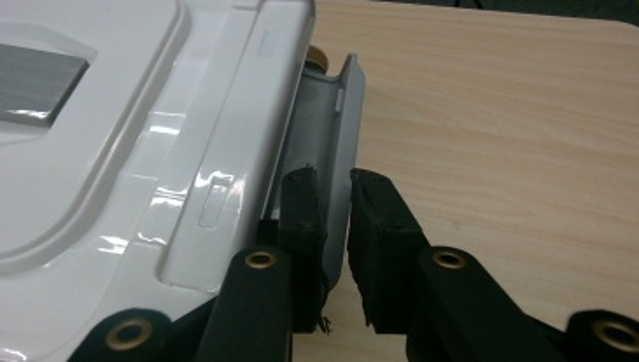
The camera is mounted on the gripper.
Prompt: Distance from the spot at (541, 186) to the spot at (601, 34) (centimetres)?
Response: I'd say 14.6 centimetres.

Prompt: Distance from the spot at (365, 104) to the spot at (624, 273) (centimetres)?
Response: I'd say 17.3 centimetres.

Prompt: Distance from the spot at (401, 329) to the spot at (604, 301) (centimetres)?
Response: I'd say 17.4 centimetres.

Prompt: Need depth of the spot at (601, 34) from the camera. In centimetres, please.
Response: Somewhere near 28.6 centimetres.

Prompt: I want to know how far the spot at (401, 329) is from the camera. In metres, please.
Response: Its depth is about 0.080 metres.

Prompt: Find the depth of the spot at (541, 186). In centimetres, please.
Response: Somewhere near 22.9 centimetres.

